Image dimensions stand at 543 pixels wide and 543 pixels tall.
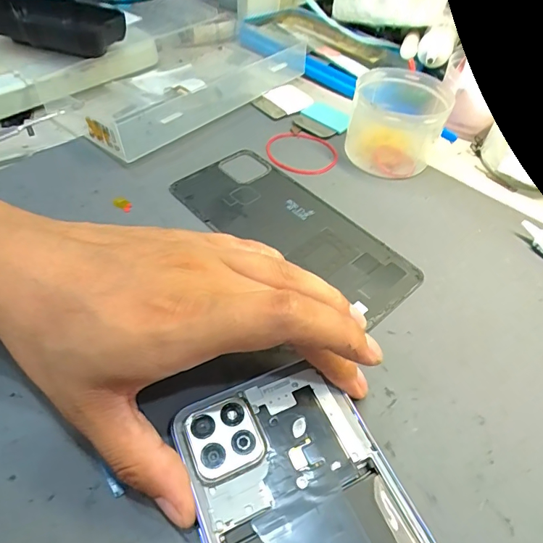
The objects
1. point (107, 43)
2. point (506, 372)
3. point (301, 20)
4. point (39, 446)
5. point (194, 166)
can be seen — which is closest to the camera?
point (39, 446)

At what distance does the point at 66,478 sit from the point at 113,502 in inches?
0.83

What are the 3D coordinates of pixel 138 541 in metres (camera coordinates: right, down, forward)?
(-0.048, 0.097, 0.150)

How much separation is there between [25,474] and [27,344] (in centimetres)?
5.6

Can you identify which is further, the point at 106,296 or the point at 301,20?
the point at 301,20

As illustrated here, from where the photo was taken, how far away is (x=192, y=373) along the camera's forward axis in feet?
0.618

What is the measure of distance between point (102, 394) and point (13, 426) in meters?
0.060

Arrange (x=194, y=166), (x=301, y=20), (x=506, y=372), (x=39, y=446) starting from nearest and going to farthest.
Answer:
1. (x=39, y=446)
2. (x=506, y=372)
3. (x=194, y=166)
4. (x=301, y=20)

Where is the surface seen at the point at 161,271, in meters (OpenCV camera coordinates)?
(-0.040, 0.000, 0.152)

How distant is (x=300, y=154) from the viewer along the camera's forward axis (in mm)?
312

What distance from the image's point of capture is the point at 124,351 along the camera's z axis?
0.450 feet

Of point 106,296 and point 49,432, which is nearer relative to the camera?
point 106,296

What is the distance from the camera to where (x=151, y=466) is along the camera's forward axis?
14.4 cm

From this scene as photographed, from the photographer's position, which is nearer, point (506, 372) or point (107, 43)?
point (506, 372)

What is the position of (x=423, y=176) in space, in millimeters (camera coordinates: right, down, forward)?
(108, -67, 298)

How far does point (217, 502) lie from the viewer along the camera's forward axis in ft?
0.499

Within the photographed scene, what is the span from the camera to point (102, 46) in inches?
12.63

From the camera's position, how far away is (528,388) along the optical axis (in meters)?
0.198

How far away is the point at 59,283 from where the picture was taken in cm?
14.8

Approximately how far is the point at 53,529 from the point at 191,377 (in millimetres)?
73

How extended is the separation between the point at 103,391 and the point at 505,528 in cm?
15.9

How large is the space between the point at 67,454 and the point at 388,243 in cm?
19.5

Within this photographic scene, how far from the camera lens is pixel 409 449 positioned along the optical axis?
0.177 meters
